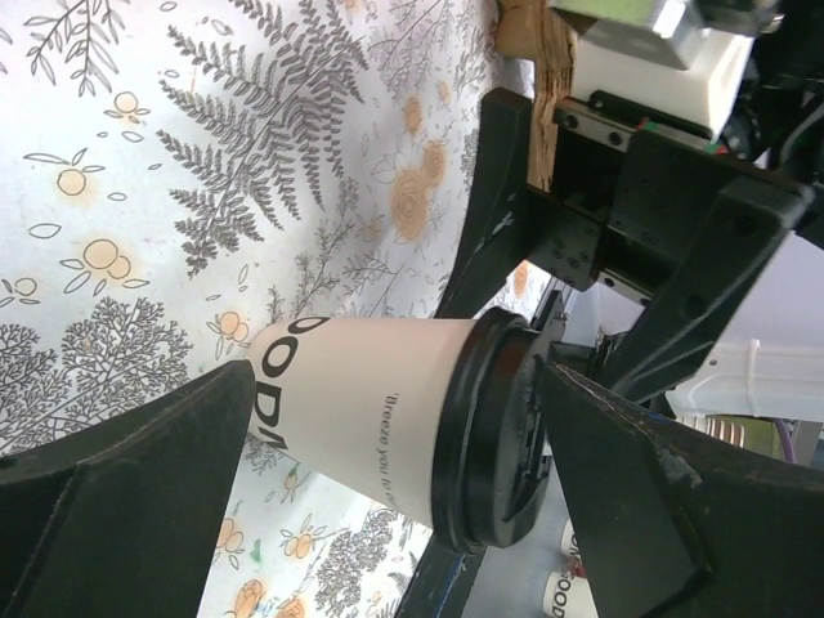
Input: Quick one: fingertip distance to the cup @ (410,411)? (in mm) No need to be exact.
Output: 22 millimetres
